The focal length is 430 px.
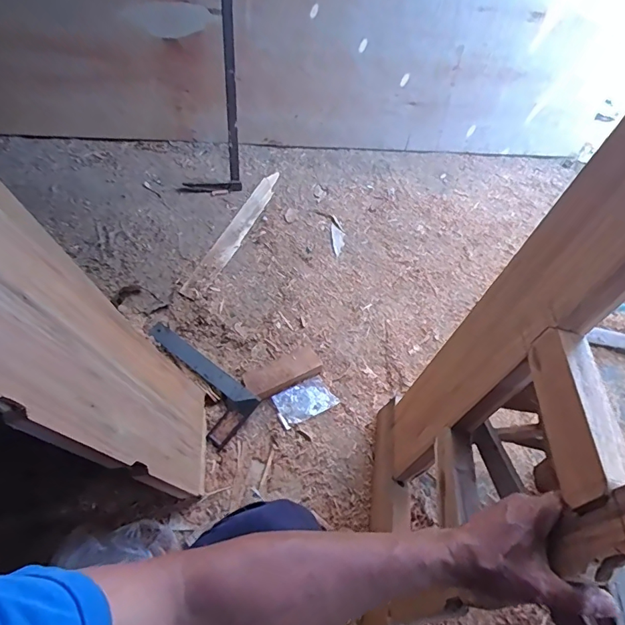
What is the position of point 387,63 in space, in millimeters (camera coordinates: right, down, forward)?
(233, -775, 1348)

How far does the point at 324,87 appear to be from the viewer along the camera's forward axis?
4.465ft

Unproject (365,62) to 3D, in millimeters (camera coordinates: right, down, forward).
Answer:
(165, -774, 1338)

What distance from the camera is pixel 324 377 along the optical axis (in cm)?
100.2

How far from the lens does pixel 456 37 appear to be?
4.393 ft

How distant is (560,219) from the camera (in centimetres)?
47.6

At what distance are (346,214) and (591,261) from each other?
0.954 meters

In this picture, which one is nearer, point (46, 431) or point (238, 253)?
point (46, 431)

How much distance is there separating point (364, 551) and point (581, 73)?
181.9 cm

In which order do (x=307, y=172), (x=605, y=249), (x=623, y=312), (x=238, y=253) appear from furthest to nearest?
(x=307, y=172) > (x=238, y=253) > (x=623, y=312) > (x=605, y=249)

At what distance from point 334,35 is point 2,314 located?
1214 millimetres

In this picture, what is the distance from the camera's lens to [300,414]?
36.94 inches

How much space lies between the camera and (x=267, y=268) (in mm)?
1161

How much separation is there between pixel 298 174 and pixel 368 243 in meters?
0.364

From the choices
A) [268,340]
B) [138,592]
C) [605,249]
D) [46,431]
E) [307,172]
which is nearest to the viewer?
[138,592]

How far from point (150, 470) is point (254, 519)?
0.275 metres

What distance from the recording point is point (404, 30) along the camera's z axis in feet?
4.254

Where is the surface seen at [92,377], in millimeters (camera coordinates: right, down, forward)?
(-296, 88, 582)

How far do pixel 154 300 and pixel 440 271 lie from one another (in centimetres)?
78.8

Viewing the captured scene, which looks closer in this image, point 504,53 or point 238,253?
point 238,253

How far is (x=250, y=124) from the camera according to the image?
136.7 cm

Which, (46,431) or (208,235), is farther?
(208,235)

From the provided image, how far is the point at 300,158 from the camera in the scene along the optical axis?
1.462 metres
